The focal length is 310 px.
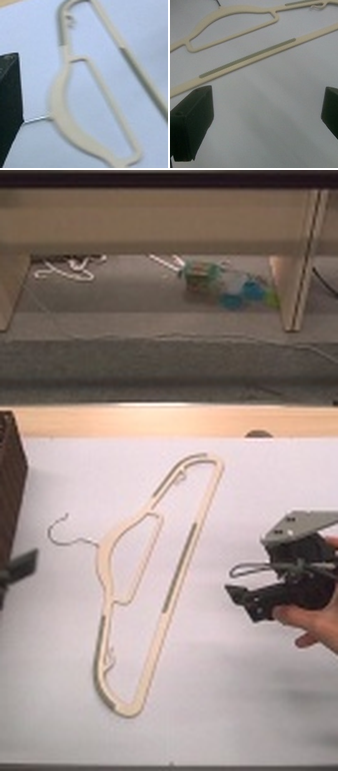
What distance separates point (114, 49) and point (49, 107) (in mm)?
127

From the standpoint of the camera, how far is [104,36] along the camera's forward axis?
430 mm

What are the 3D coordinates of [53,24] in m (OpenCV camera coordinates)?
(-0.044, -0.086, 0.443)

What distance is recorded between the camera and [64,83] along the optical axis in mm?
367

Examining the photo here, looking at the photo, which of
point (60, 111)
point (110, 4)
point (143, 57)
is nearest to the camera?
point (60, 111)

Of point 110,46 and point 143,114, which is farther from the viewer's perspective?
point 110,46

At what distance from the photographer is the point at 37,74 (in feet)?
1.232

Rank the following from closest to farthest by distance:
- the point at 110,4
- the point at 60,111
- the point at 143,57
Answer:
the point at 60,111 < the point at 143,57 < the point at 110,4

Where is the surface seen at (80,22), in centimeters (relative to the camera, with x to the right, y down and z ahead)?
(-0.5, -9.1, 45.0)

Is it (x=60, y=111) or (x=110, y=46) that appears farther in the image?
(x=110, y=46)

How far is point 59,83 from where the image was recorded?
36.5cm

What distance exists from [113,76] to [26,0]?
20.2 cm

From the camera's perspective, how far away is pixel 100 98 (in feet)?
1.167

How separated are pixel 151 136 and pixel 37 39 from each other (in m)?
0.200

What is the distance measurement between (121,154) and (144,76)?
0.368 feet

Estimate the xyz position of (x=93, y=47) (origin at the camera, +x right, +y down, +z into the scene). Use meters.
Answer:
(0.013, -0.049, 0.414)

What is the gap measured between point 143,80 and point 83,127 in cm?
10.0

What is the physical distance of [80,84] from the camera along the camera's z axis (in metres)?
0.368

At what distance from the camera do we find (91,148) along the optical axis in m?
0.311

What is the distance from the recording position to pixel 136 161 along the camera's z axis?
303 millimetres

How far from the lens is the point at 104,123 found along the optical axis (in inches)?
13.11

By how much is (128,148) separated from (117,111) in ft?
0.151

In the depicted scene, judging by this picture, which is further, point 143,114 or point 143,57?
point 143,57
